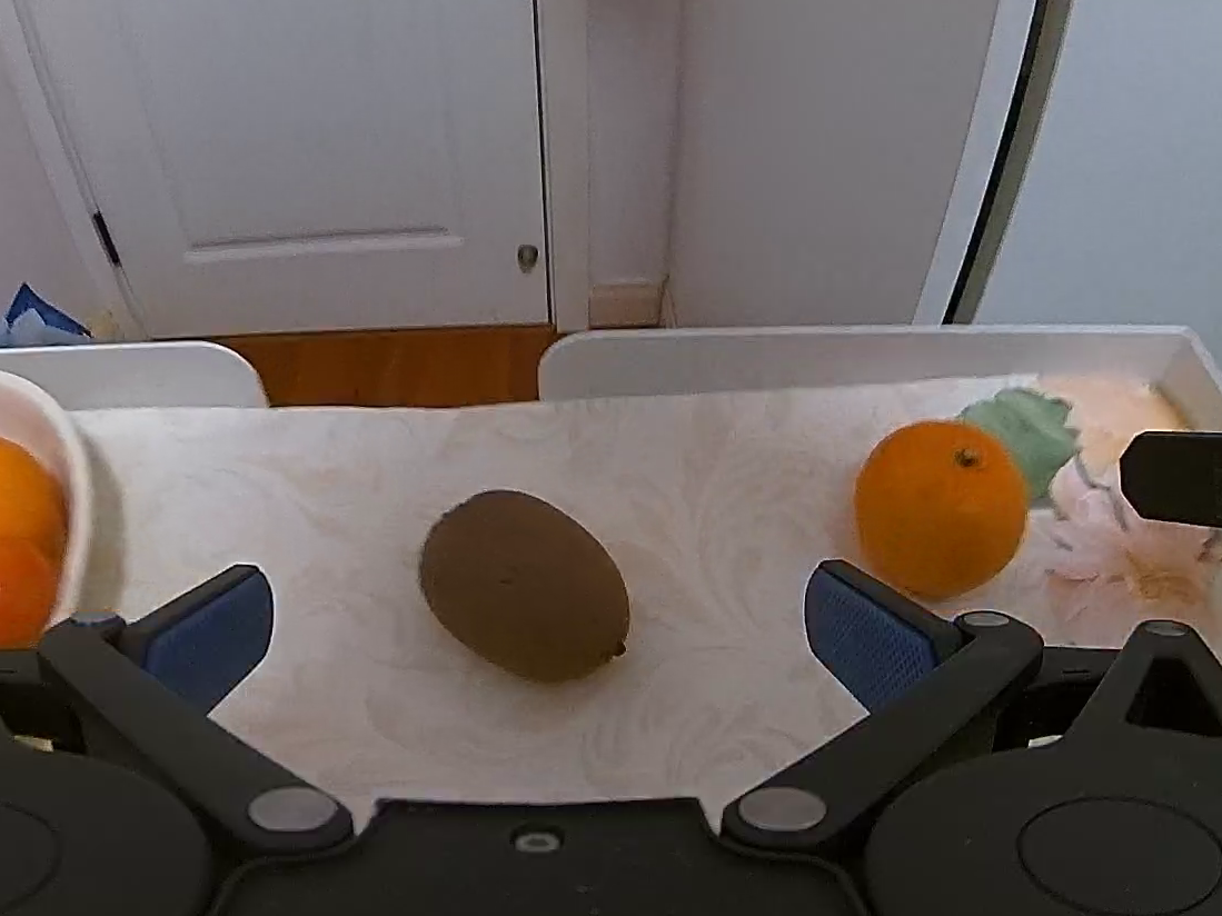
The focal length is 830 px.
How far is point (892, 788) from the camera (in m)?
0.062
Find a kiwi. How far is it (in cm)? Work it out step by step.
Pixel: (515, 578)
Endpoints: (434, 524), (621, 653)
Span in the image = sqrt((621 - 434)^2 + (653 - 524)^2) = 227 px
Actual span: about 6.5 cm
Distance = focal length * actual span / span in the image = 830 * 6.5 / 227 = 23.8 cm
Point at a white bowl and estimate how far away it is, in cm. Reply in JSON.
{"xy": [39, 434], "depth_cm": 27.4}
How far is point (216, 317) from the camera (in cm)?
144.0
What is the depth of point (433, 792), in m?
0.210
